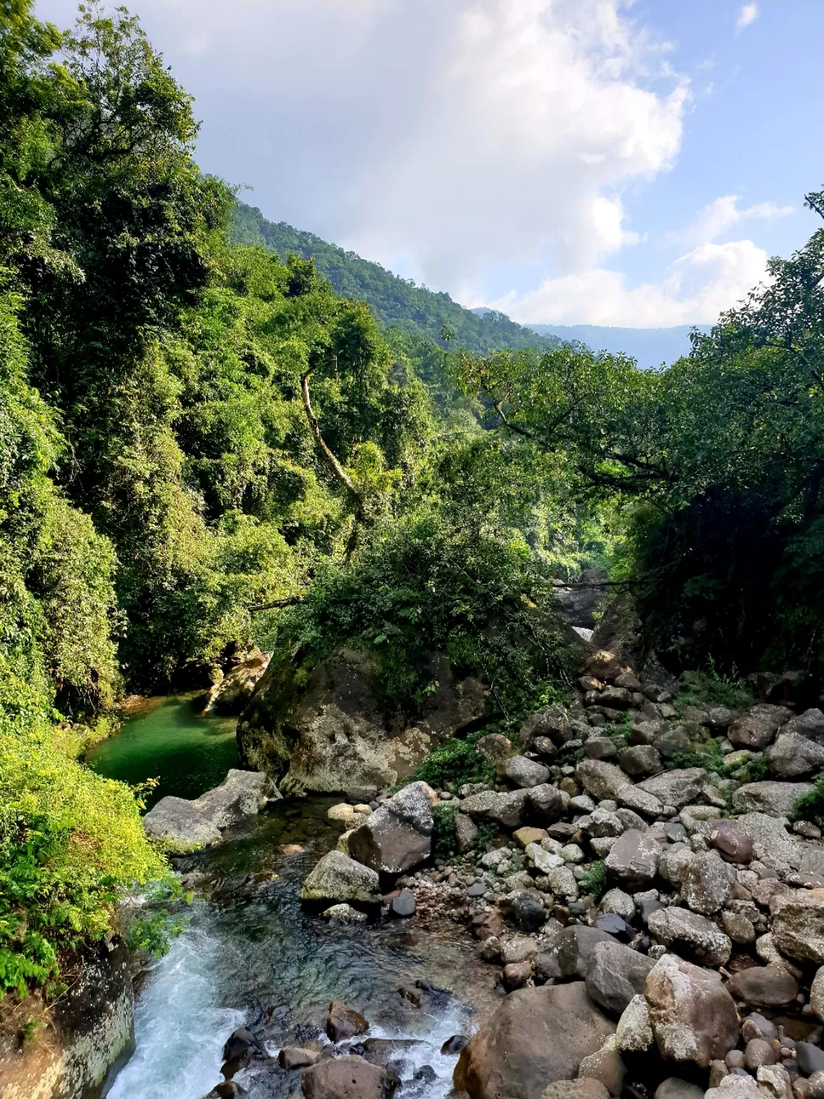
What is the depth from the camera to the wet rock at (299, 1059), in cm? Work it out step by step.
Edges: (277, 1058), (321, 1053)
Actual size across the view ≈ 40.6 cm
Apparent size = √((321 − 277)² + (1058 − 1053)²) = 44 px
Focal length ≈ 610 px
Depth = focal length × actual size ÷ apparent size = 610 × 40.6 ÷ 44 = 562.9 cm
